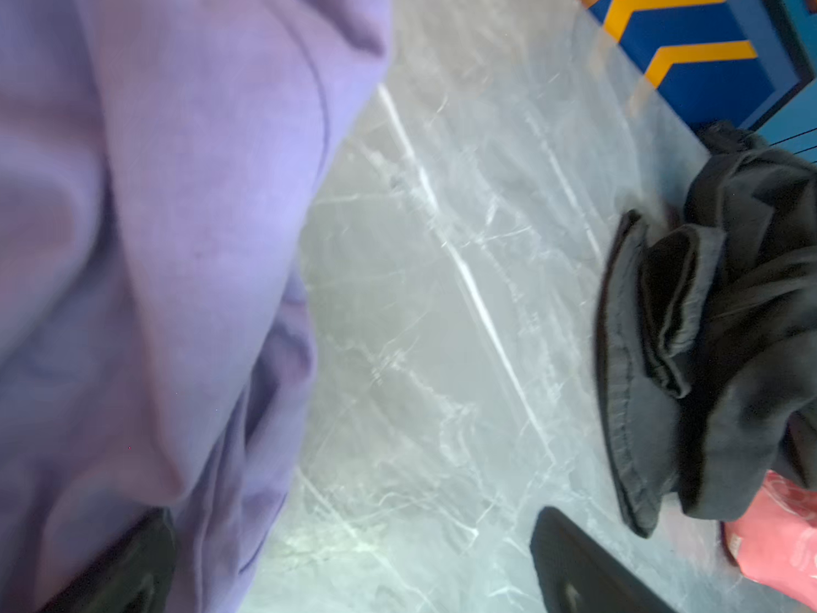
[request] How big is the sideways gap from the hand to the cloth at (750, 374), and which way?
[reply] 25.3 cm to the right.
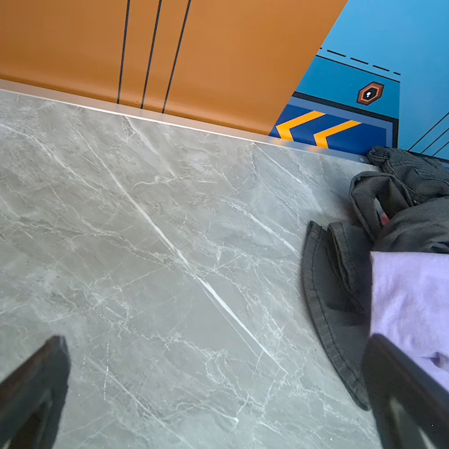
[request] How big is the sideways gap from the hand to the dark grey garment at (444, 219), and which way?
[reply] 28.8 cm to the right.
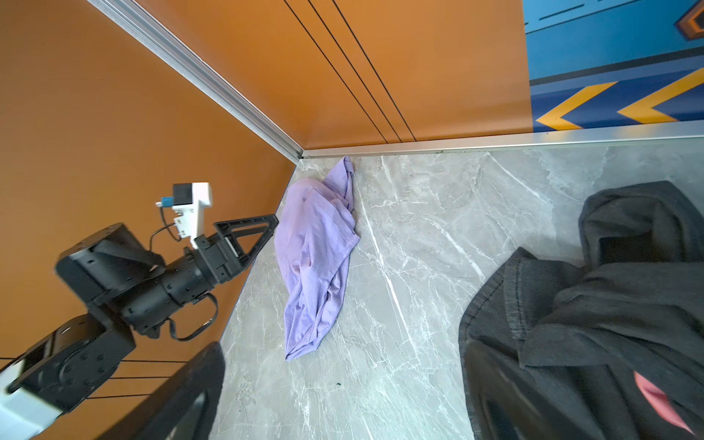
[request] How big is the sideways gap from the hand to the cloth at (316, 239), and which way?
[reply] 4.9 cm to the left.
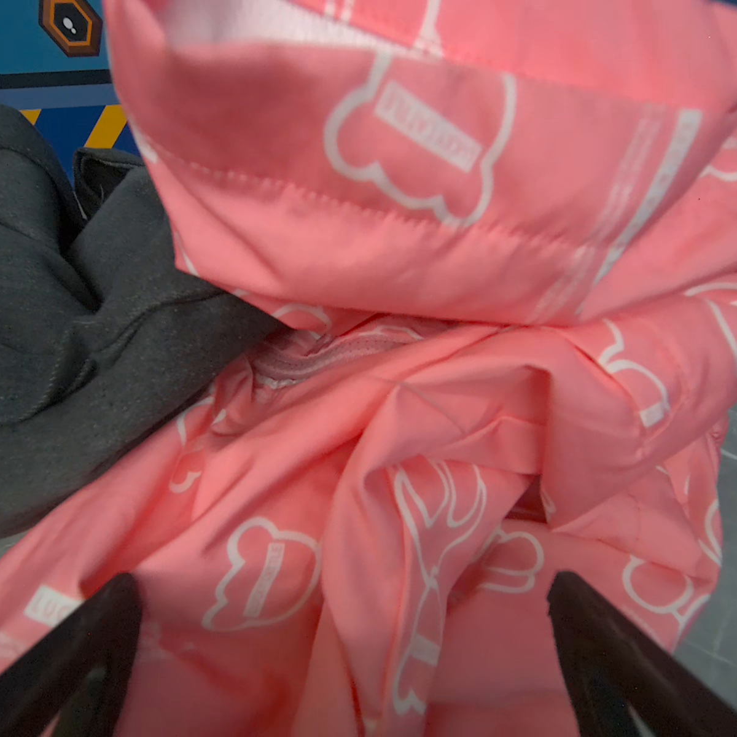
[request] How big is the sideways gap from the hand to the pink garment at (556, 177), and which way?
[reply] 3.9 cm to the right.
